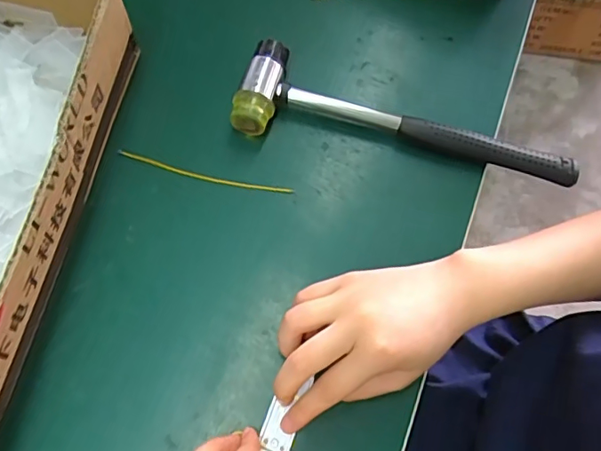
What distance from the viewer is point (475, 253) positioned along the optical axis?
0.331m

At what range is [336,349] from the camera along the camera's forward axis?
28.6 cm

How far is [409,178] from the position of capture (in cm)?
38.3

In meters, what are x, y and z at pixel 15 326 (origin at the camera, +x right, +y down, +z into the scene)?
(-0.160, 0.057, 0.290)

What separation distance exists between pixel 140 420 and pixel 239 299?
0.310 feet

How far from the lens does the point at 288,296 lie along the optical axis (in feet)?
1.137

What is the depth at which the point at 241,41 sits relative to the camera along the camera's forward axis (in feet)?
1.403

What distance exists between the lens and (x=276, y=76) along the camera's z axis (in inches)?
14.89

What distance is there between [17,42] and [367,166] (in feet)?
0.876

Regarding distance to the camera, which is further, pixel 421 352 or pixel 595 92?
pixel 595 92

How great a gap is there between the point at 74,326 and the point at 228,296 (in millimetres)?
100

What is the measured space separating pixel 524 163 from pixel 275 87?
0.628 feet

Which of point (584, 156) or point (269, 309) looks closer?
point (269, 309)

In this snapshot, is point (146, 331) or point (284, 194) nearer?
point (146, 331)

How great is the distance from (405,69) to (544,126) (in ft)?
3.319

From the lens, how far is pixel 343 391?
28.9cm

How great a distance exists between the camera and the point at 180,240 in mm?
354

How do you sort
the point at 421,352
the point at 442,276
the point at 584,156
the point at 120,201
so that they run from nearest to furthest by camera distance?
1. the point at 421,352
2. the point at 442,276
3. the point at 120,201
4. the point at 584,156

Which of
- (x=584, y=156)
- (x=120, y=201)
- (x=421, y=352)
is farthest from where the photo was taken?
(x=584, y=156)

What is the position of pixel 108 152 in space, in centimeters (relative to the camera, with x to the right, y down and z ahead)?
(-14.1, -5.4, 37.7)

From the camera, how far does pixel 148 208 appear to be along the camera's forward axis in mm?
361

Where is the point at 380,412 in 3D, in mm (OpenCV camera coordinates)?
(49, 115, 317)

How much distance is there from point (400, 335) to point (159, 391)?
154 mm
